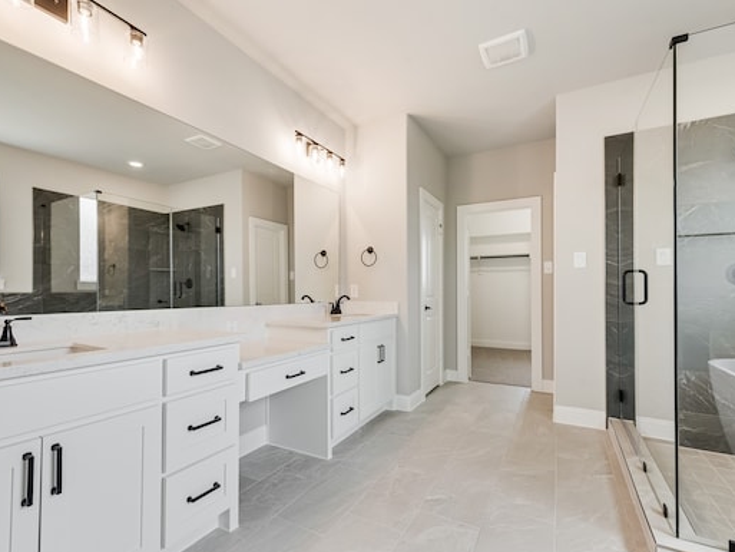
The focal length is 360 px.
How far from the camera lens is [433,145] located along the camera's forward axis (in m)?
4.02

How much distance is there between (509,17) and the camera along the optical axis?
219 centimetres

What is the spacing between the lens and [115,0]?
1.67 metres

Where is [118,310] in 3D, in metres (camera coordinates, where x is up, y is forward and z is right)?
(-0.17, 1.66, -1.21)

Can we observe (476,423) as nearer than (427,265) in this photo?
Yes

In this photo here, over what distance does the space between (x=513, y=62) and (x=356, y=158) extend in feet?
4.94

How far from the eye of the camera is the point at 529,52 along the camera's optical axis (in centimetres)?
252

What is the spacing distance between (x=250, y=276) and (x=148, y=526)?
1.50 m

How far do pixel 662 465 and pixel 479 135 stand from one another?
10.3ft

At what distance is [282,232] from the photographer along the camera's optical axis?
274 cm

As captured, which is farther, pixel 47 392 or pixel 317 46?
pixel 317 46

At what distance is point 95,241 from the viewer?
5.18 feet

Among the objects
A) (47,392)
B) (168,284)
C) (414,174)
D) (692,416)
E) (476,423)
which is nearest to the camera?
(47,392)

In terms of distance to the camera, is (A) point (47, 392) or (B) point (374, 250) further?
(B) point (374, 250)

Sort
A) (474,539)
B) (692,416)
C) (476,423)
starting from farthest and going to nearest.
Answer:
(476,423), (692,416), (474,539)

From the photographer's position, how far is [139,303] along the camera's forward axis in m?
1.75

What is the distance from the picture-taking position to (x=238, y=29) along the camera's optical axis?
7.25ft

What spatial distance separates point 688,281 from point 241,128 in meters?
3.16

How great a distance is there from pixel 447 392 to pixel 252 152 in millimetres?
3002

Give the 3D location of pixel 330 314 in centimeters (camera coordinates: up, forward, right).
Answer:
(-36, 324, -35)

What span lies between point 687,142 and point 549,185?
154 cm

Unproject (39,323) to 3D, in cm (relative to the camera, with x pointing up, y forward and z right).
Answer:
(-19, 139, -134)

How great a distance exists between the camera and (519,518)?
172 centimetres
